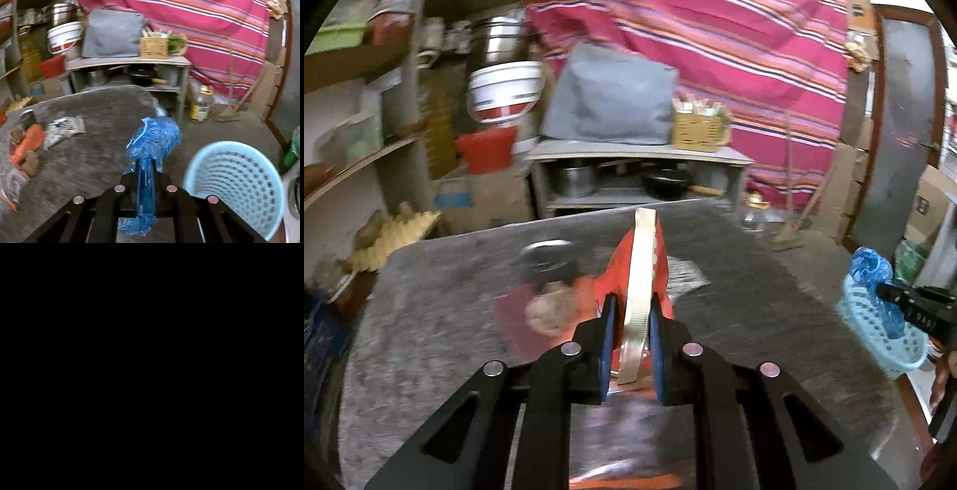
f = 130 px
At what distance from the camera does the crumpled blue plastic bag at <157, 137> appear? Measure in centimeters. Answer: 12.2 centimetres.
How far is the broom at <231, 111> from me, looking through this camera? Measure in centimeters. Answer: 118.2 centimetres.
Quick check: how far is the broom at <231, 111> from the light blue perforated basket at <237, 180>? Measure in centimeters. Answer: 108.9 centimetres.
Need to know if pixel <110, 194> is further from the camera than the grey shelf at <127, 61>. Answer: No.
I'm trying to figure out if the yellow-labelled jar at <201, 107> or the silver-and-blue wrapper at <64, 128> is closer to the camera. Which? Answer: The silver-and-blue wrapper.
